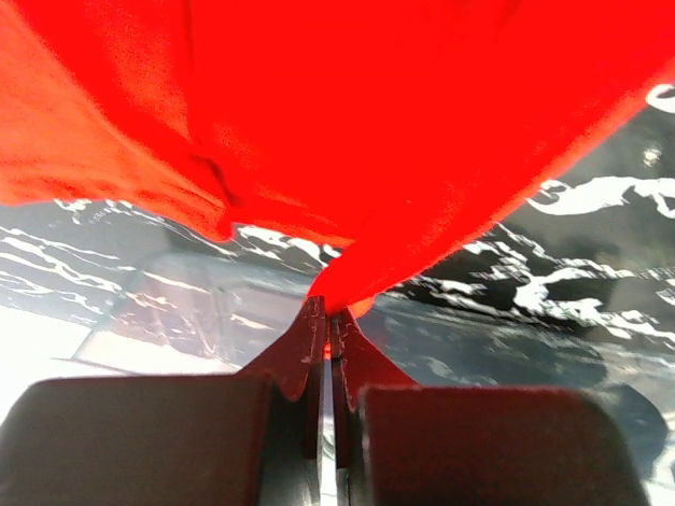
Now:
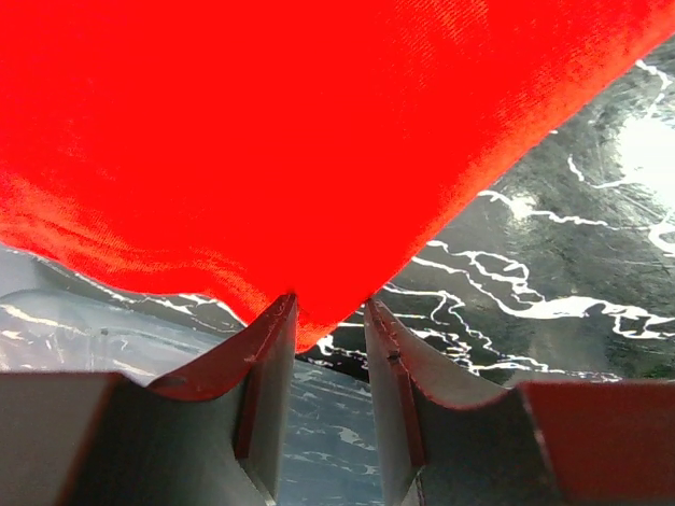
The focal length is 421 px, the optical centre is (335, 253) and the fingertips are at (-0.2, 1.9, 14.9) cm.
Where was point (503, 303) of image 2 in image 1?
[533, 199]
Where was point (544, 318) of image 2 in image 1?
[586, 211]
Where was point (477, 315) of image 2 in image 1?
[520, 220]
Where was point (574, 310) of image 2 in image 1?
[611, 197]
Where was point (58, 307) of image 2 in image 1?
[185, 268]
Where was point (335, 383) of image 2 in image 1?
[410, 308]
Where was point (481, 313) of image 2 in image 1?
[523, 217]
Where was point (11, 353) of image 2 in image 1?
[164, 319]
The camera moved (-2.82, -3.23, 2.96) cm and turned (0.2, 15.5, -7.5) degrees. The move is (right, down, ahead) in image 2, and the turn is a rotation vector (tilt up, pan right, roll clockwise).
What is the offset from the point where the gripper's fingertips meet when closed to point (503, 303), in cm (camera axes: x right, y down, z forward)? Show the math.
In image 1: (533, 199)
Lens distortion: small
Corrected for the turn = (533, 199) rotated by (-0.2, -15.5, 7.5) degrees = (412, 222)
Disparity in x = 412 - 503 = -91 px
Pixels from centre = 412 - 335 = 77 px
Depth = (focal length · move right - pixels from centre · move ahead) / disparity = (421 · (-2.82) - 77 · 2.96) / (-91) = (-1187.22 - 227.92) / (-91) = -1415.14 / (-91) = 15.6 cm
Right of the camera = (x - centre x) · depth / focal length = (503 - 335) · 15.6 / 421 = 6.2 cm
Down from the camera = (y - centre y) · depth / focal length = (303 - 253) · 15.6 / 421 = 1.9 cm
From the fingertips = (right, down, depth) - fingertips = (6.2, 1.9, 15.6) - (-0.2, 1.9, 14.9) = (6.4, 0.0, 0.7) cm
Would the fingertips close on that exact spot? no
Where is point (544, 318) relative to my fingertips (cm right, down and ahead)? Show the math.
In image 1: (586, 211)
Lens distortion: small
Corrected for the turn = (586, 211) rotated by (-0.2, -15.5, 7.5) degrees = (453, 240)
Disparity in x = 453 - 544 = -91 px
Pixels from centre = 453 - 335 = 118 px
Depth = (focal length · move right - pixels from centre · move ahead) / disparity = (421 · (-2.82) - 118 · 2.96) / (-91) = (-1187.22 - 349.28) / (-91) = -1536.5 / (-91) = 16.9 cm
Right of the camera = (x - centre x) · depth / focal length = (544 - 335) · 16.9 / 421 = 8.4 cm
Down from the camera = (y - centre y) · depth / focal length = (318 - 253) · 16.9 / 421 = 2.6 cm
From the fingertips = (right, down, depth) - fingertips = (8.4, 2.6, 16.9) - (-0.2, 1.9, 14.9) = (8.6, 0.7, 2.0) cm
Would the fingertips close on that exact spot? no
